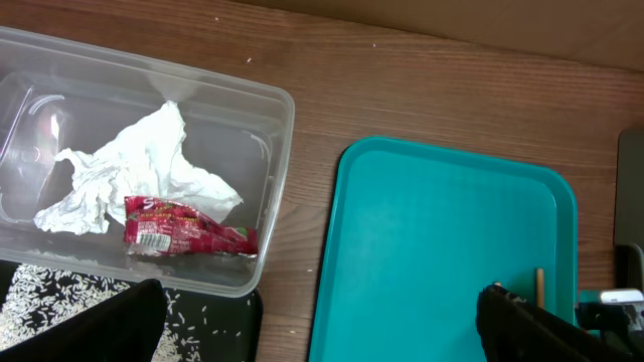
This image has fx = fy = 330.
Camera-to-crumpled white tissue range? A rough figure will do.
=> About 337 millimeters.
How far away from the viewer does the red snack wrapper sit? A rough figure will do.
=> About 324 millimeters.
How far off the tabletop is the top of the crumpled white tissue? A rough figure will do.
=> About 38 millimeters.
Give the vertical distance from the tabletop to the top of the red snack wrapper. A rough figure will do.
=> About 49 millimeters.
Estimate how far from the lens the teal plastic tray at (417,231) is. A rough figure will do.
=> About 387 millimeters.
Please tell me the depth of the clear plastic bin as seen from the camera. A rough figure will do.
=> About 364 millimeters.
